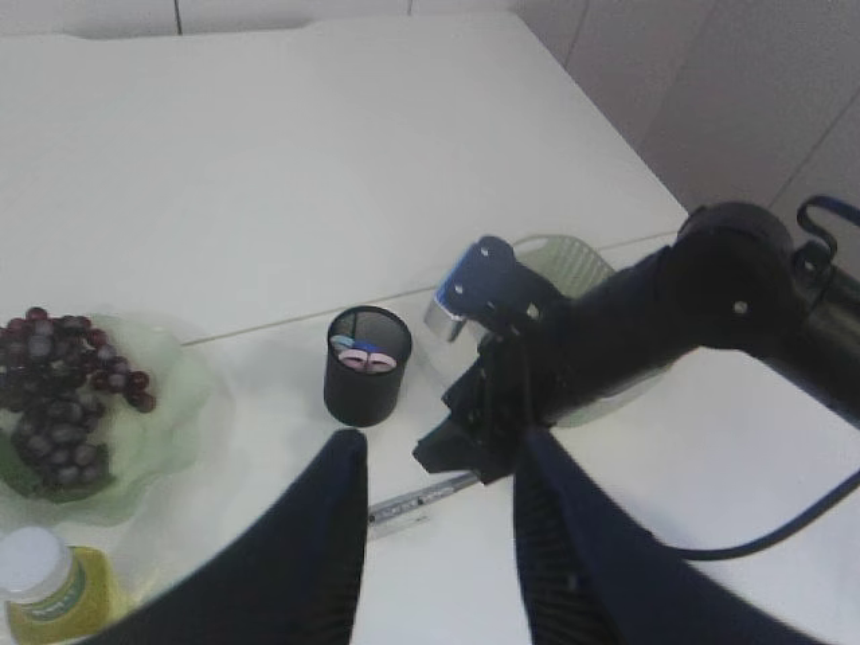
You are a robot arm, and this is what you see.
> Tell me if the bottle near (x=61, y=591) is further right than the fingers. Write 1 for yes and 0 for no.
0
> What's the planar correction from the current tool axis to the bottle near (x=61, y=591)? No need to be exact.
0.22 metres left and 0.23 metres down
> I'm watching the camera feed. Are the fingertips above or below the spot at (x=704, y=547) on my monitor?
above
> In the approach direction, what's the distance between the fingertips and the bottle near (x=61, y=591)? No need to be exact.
0.20 metres
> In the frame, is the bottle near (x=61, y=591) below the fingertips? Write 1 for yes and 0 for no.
1
